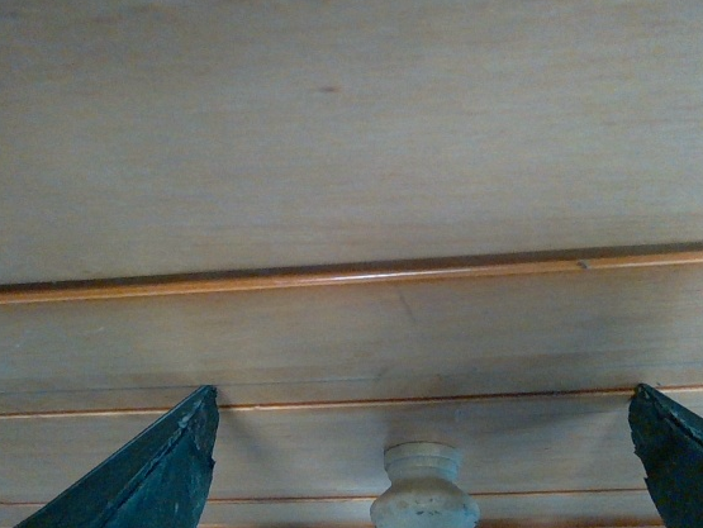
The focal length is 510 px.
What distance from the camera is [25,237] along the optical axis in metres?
0.07

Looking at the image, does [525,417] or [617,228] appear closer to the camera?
[617,228]

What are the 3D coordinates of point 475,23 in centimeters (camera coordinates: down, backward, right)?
(-2.4, -5.1, 1.3)

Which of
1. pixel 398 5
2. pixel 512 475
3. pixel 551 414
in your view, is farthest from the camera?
pixel 512 475

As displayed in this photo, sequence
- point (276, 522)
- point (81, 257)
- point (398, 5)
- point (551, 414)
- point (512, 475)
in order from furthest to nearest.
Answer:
point (276, 522)
point (512, 475)
point (551, 414)
point (81, 257)
point (398, 5)

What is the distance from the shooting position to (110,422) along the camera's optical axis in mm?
113

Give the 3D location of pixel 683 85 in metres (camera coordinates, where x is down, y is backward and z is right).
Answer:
(-0.020, -0.054, 0.036)

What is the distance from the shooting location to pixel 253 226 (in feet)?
0.22

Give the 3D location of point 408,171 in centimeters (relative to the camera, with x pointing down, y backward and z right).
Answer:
(-1.1, -6.2, 0.7)

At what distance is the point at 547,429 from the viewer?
108mm

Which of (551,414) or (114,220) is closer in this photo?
(114,220)

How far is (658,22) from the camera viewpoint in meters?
0.05

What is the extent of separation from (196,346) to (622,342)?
0.07 meters

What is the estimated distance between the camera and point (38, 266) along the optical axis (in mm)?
76

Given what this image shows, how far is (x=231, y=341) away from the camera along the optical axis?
0.283 ft

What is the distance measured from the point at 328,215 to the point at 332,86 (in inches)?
0.67

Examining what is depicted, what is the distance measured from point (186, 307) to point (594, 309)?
0.06 m

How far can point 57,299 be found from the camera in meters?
0.08

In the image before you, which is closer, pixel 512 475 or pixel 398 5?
pixel 398 5

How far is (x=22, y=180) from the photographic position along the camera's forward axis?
0.214 ft

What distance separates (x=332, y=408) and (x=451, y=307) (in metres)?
0.04

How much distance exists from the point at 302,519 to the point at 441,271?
0.413ft

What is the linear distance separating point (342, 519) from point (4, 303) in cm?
12.2
